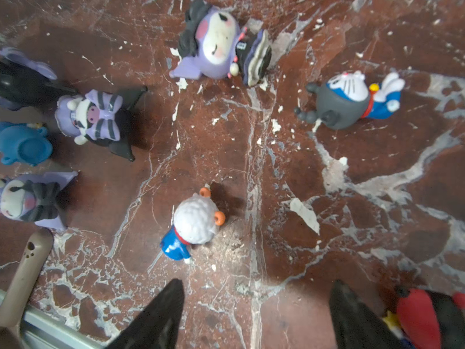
To have a horizontal scan of the image reach the white-headed toy at (193, 223) before the grey-headed toy at (350, 96), should it begin at the left or right edge?
a: right
b: left
b
If the grey-headed toy at (350, 96) and the white-headed toy at (193, 223) traded places, would the white-headed toy at (193, 223) end up to the left or right of the grey-headed toy at (350, 96)?
a: right
b: left
a
